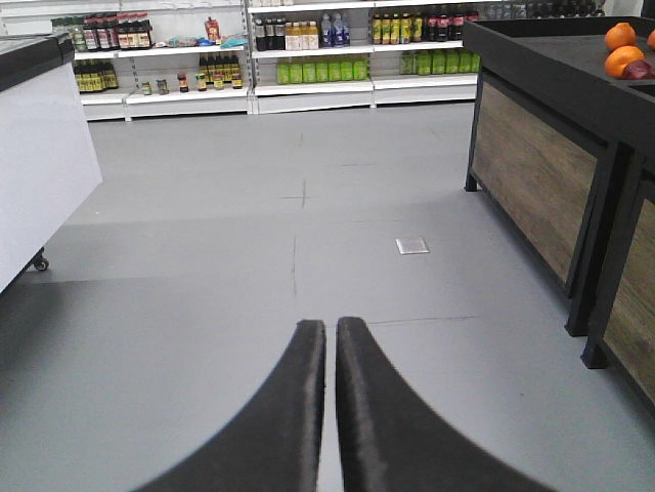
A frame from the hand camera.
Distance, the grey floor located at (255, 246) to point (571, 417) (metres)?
1.29 m
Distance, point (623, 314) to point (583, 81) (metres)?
0.57 m
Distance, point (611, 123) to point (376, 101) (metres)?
2.90 m
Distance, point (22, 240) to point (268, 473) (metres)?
1.55 m
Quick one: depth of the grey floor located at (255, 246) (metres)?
2.11 m
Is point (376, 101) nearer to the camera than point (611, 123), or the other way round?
point (611, 123)
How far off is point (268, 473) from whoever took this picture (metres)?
0.06 m
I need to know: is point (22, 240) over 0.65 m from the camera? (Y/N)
Y
